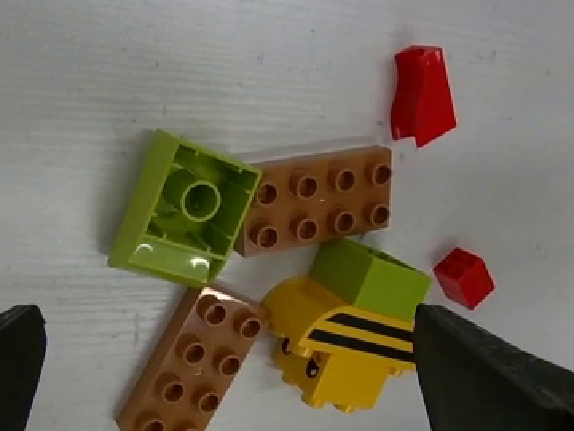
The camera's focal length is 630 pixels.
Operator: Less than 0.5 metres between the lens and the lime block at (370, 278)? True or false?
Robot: True.
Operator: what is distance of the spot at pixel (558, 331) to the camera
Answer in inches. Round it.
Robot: The spot at pixel (558, 331) sits about 13 inches away.
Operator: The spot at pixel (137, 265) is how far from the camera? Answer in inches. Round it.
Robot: Its depth is about 8 inches.
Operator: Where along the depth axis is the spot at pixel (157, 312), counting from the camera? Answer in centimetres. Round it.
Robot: It's roughly 22 centimetres from the lens.
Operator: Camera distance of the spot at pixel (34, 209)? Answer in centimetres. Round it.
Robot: The camera is 19 centimetres from the spot at pixel (34, 209).
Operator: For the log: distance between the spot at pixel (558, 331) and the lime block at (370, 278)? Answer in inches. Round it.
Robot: roughly 7 inches
